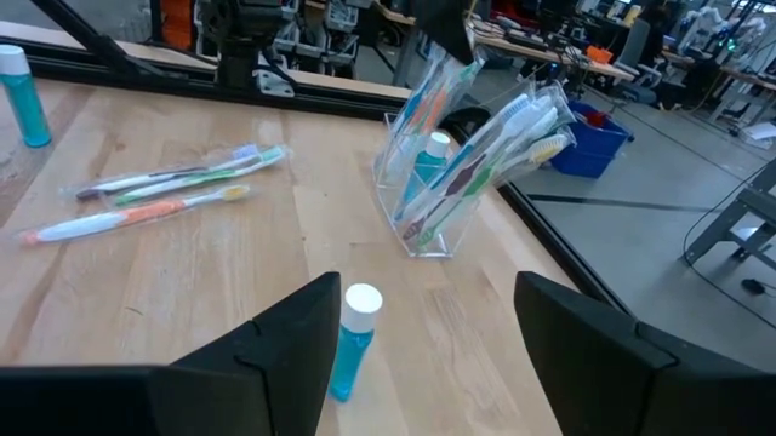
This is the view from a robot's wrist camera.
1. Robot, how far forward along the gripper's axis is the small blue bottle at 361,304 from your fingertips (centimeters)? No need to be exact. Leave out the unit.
10
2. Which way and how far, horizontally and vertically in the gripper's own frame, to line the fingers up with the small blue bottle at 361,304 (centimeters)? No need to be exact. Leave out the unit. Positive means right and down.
(-3, 7)
